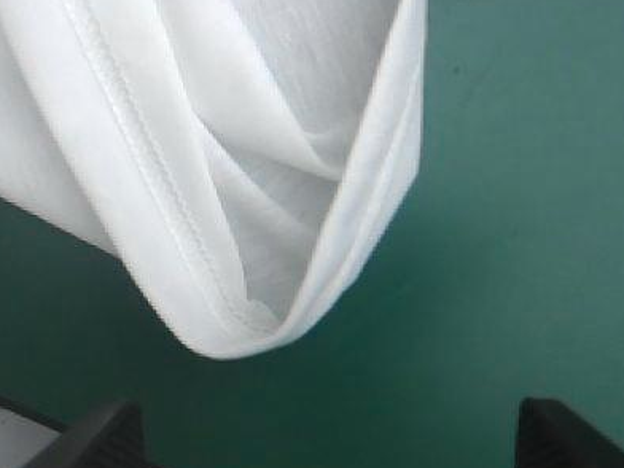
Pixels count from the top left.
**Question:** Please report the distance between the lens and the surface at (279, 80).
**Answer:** 18.2 cm

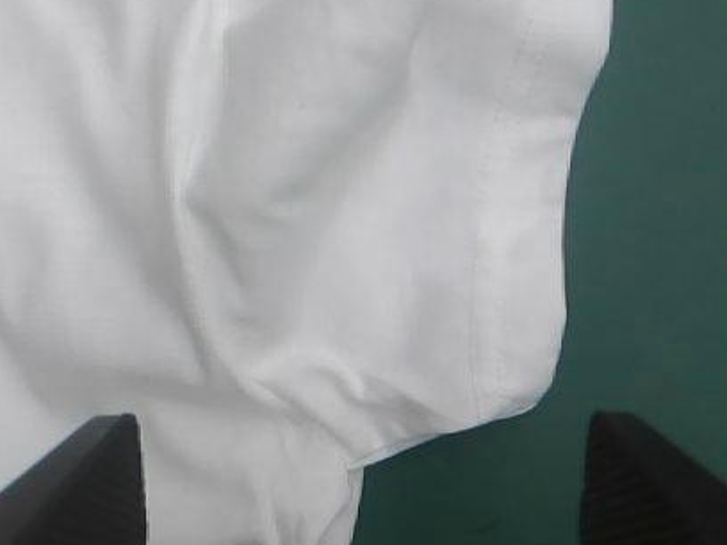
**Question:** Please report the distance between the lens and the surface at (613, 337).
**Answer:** 23.8 cm

